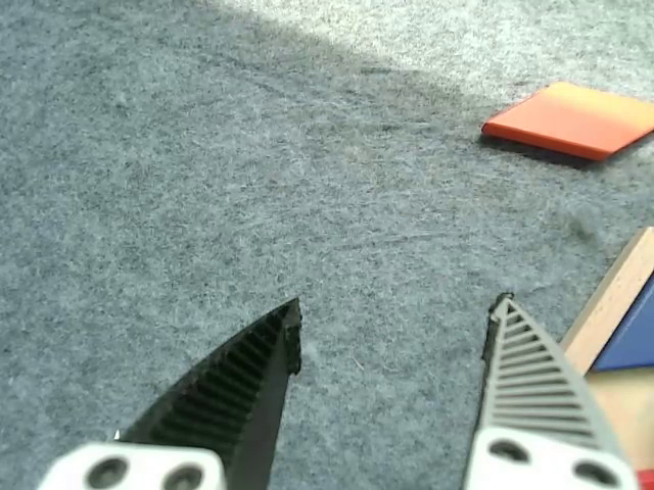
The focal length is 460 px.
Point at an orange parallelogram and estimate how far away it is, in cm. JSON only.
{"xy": [587, 123], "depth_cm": 17.7}
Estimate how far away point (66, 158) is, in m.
0.19
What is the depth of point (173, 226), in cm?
18.2
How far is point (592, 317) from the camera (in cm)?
16.4
